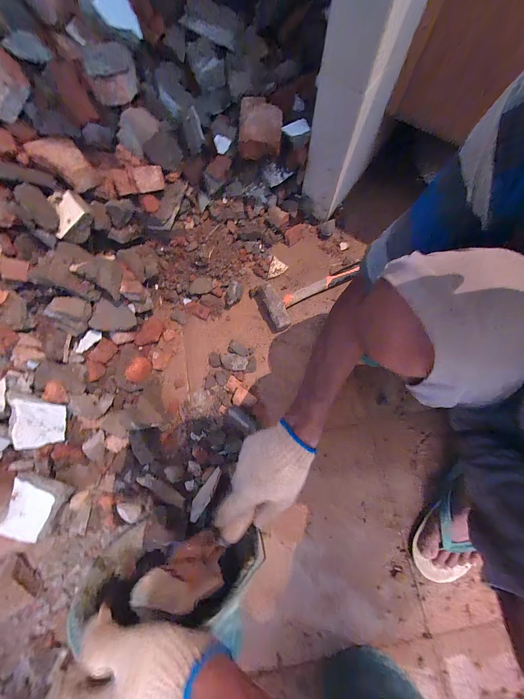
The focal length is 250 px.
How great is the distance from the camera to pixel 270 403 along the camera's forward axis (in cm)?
58.4

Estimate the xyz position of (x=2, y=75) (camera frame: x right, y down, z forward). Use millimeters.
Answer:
(-400, -422, 389)

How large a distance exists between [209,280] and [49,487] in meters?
0.529

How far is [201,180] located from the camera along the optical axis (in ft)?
1.826

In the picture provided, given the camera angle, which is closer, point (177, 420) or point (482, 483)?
point (482, 483)

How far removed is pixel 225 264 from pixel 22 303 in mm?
426

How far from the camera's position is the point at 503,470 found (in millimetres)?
332

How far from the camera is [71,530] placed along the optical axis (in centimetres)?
49.5

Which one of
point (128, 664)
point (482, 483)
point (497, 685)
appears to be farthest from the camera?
point (497, 685)

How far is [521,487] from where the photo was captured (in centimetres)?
30.6

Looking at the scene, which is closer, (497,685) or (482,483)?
(482,483)

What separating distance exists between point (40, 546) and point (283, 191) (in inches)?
36.66

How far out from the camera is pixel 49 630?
0.465 m

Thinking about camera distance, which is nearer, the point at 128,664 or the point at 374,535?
the point at 128,664

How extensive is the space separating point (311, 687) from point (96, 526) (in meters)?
0.499

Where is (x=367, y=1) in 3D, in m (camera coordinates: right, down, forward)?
(0.157, -0.517, 0.376)

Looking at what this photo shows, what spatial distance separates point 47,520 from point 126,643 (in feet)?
1.002

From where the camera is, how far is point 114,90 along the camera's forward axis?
44.8cm

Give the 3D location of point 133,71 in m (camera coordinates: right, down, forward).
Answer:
(-0.231, -0.502, 0.456)

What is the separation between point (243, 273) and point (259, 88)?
383 millimetres

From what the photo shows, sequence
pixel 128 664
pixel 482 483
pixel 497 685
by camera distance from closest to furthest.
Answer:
pixel 128 664 → pixel 482 483 → pixel 497 685

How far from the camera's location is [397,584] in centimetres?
49.7

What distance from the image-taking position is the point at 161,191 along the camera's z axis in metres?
0.512
